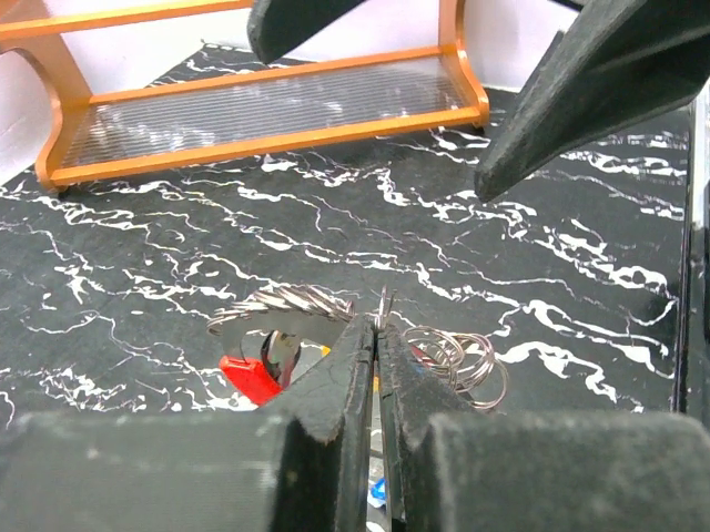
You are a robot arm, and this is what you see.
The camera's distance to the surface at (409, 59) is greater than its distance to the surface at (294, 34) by four hundred seventy-six millimetres.
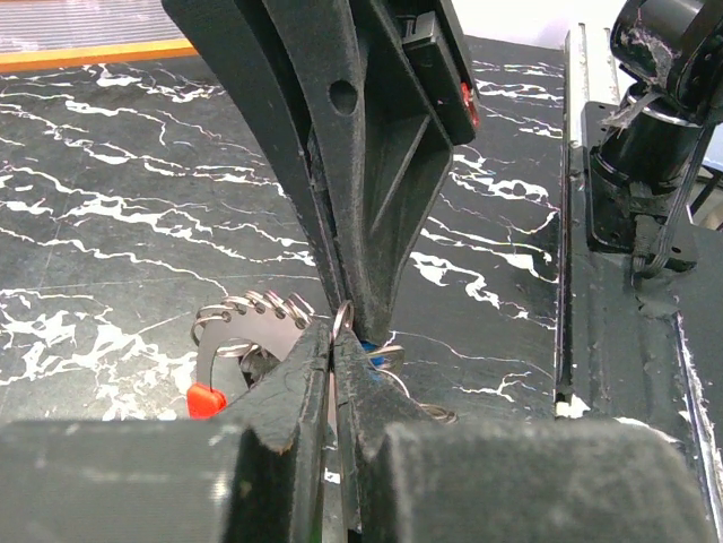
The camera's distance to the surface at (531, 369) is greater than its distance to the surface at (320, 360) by one hundred sixty-two millimetres.
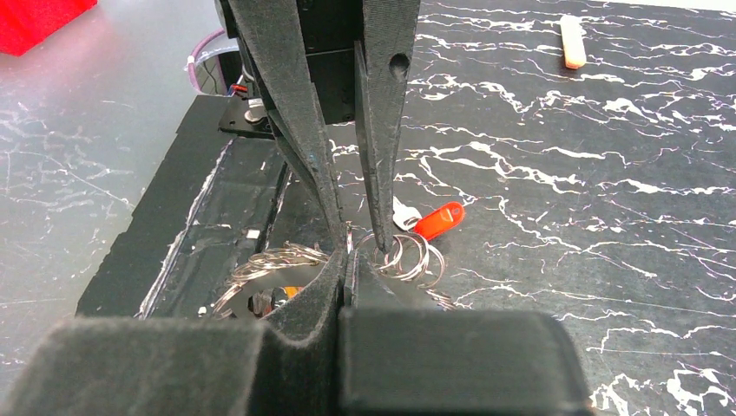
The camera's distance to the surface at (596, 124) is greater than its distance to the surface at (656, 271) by one hundred four millimetres.
